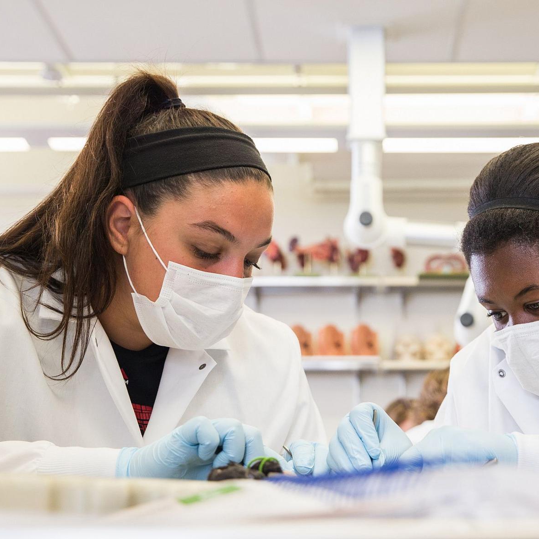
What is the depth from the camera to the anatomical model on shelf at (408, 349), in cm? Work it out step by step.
Opposite edges: (393, 347), (423, 347)
Physical size parallel to the image plane ≈ 23.8 cm
Size in the image = 423 - 393 = 30 px
Focal length ≈ 770 px
Distance from the camera = focal length × physical size / size in the image = 770 × 23.8 / 30 = 610.9 cm
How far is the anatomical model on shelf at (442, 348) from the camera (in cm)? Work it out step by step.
Opposite edges: (422, 346), (457, 346)
Physical size parallel to the image plane ≈ 27.5 cm
Size in the image = 457 - 422 = 35 px
Distance from the camera = focal length × physical size / size in the image = 770 × 27.5 / 35 = 605.0 cm
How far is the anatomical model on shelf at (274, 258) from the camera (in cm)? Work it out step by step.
Opposite edges: (268, 246), (286, 268)
Physical size parallel to the image plane ≈ 23.5 cm
Size in the image = √((286 - 268)² + (268 - 246)²) = 28 px
Distance from the camera = focal length × physical size / size in the image = 770 × 23.5 / 28 = 646.2 cm
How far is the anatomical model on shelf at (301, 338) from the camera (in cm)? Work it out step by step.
Opposite edges: (298, 324), (310, 355)
Physical size parallel to the image plane ≈ 26.3 cm
Size in the image = √((310 - 298)² + (355 - 324)²) = 33 px
Distance from the camera = focal length × physical size / size in the image = 770 × 26.3 / 33 = 613.7 cm
